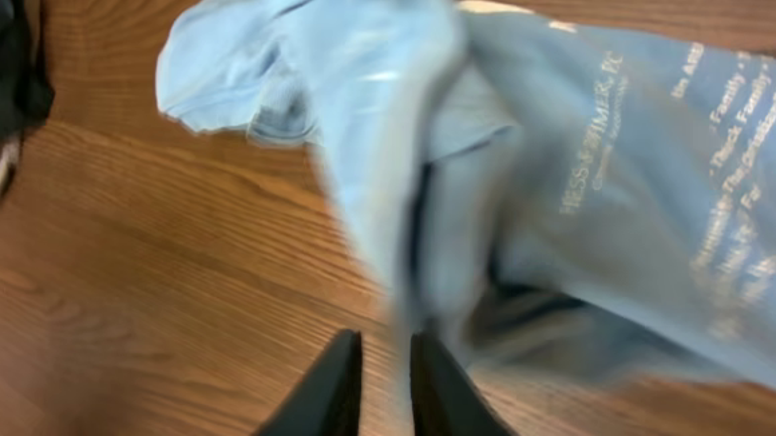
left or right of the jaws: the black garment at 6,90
left

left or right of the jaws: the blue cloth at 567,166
right

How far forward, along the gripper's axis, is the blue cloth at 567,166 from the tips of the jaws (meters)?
0.125 meters

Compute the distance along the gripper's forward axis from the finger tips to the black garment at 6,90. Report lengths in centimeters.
30.2 centimeters

